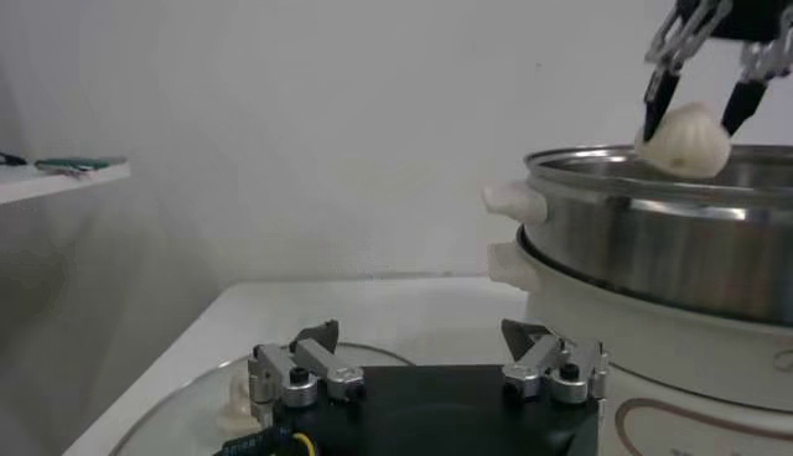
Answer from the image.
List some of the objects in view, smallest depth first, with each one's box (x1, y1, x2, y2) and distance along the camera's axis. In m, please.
- stainless steel steamer pot: [483, 145, 793, 326]; 0.218 m
- white electric cooker: [483, 147, 793, 456]; 0.244 m
- green object: [35, 157, 124, 172]; 0.448 m

